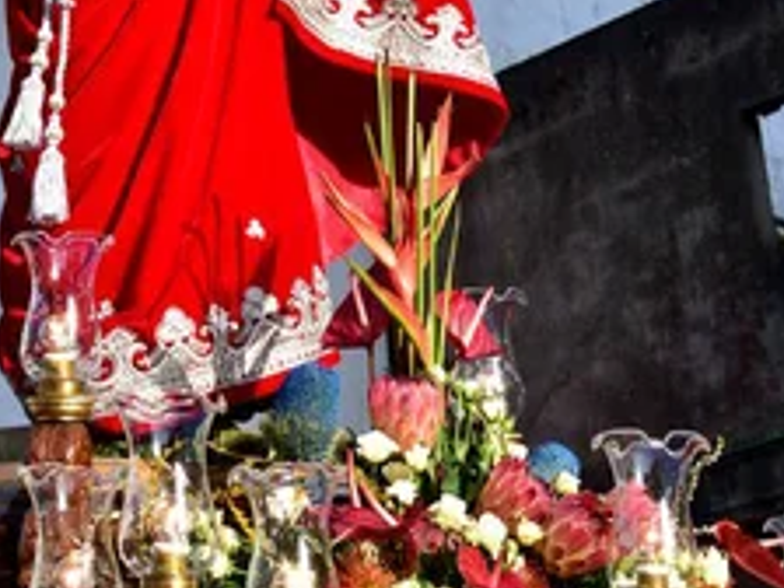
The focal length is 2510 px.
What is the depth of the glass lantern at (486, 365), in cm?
425.6
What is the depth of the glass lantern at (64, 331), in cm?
379.7
